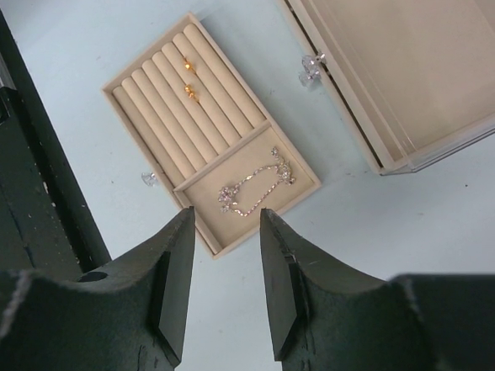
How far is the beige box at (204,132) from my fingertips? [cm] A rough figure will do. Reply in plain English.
The beige box at (204,132) is located 22 centimetres from the end effector's fingertips.

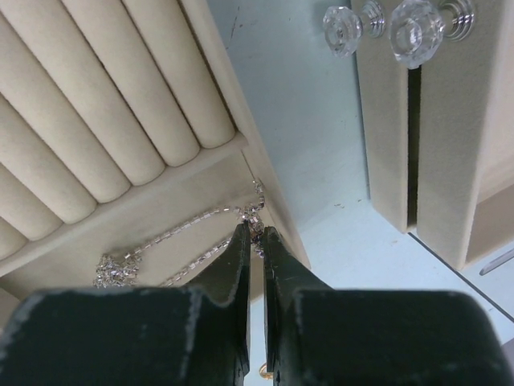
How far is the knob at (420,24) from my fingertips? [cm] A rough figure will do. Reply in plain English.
The knob at (420,24) is located 10 centimetres from the end effector's fingertips.

